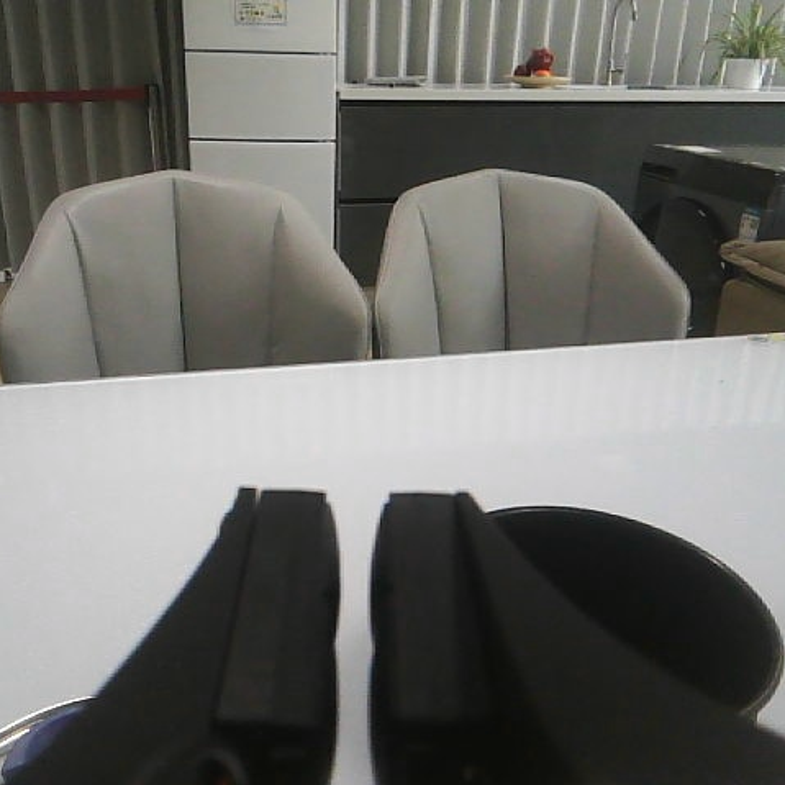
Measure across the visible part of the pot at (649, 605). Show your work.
Actual size ≈ 14.7 cm
Edges: (531, 508), (781, 675)
Size in the image = √((781 − 531)² + (675 − 508)²) = 301 px
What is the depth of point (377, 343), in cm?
111.7
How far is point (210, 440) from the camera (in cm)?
73.6
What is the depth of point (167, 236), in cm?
113.0
